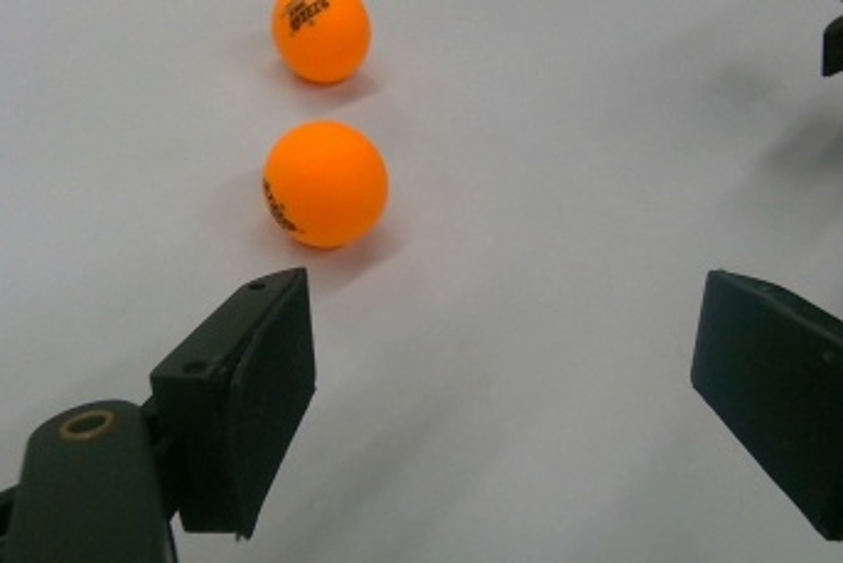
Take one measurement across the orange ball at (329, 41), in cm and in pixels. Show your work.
Real span: about 3.7 cm
Endpoints: (276, 41), (369, 41)
Span in the image = 369 - 276 = 93 px
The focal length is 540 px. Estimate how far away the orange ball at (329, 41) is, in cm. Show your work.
Depth = focal length * real span / span in the image = 540 * 3.7 / 93 = 21.5 cm
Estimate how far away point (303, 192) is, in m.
0.160
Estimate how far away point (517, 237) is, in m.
0.208
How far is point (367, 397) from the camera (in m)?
0.161
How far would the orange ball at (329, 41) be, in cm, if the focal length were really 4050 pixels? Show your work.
Depth = focal length * real span / span in the image = 4050 * 3.7 / 93 = 161.1 cm
